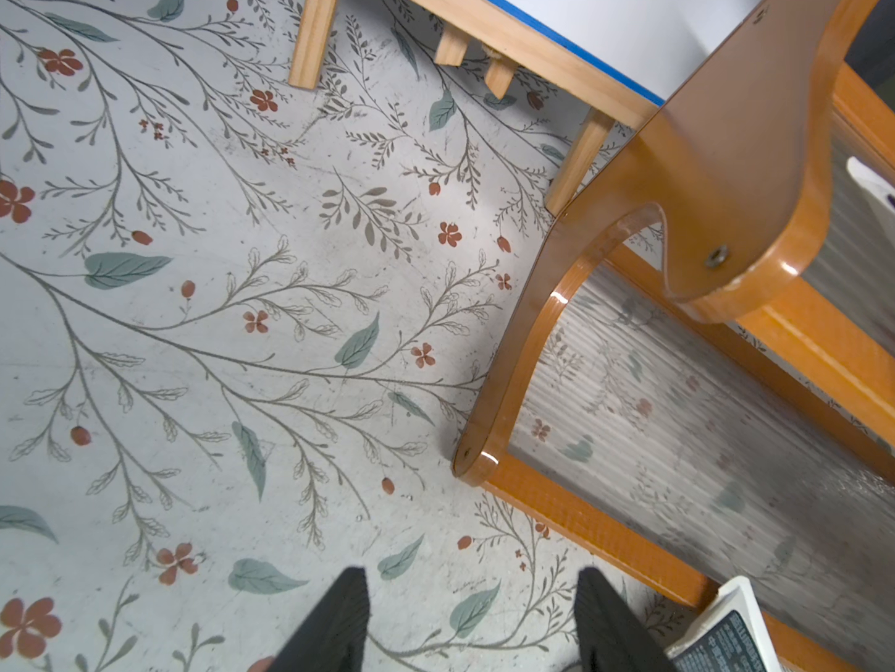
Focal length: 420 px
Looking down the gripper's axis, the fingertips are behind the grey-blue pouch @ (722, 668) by 5.9 centimeters.
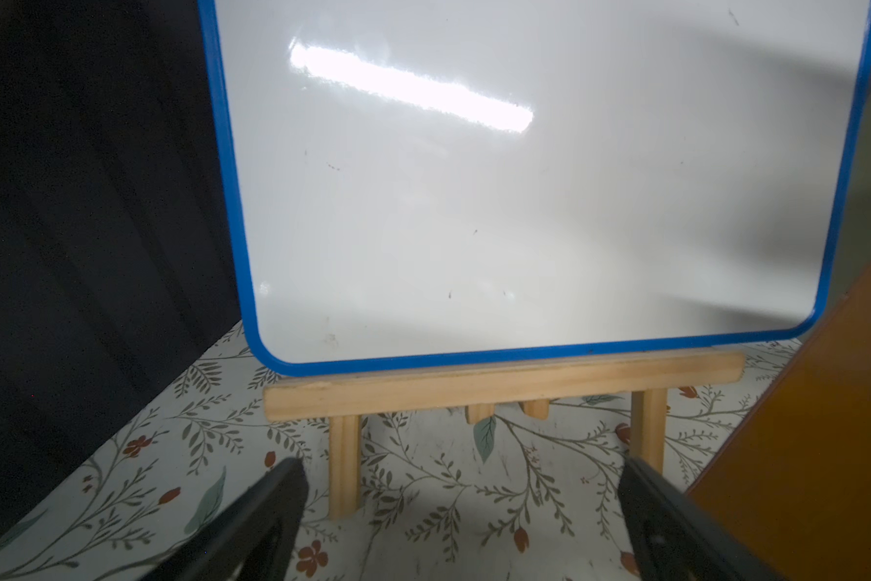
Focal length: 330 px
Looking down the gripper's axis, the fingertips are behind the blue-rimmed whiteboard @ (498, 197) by 8.4 centimeters.
